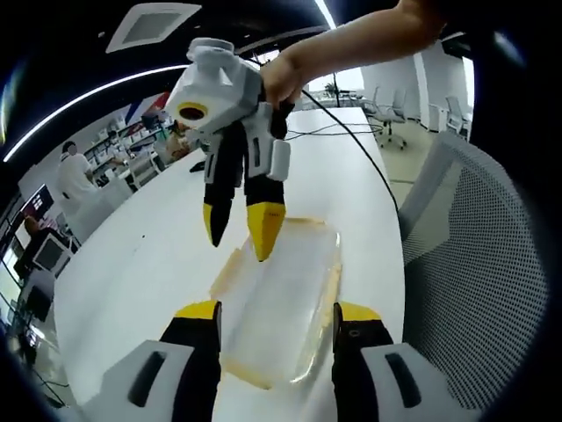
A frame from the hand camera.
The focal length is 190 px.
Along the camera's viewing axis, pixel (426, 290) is 181 millimeters out.
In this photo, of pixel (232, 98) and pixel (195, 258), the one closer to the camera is pixel (232, 98).
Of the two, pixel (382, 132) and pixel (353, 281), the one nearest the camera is pixel (353, 281).
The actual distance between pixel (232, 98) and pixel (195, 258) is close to 280 millimeters.
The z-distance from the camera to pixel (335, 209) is 337 millimeters.
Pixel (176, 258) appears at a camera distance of 319 millimeters.
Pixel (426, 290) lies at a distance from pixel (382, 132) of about 3728 millimeters.
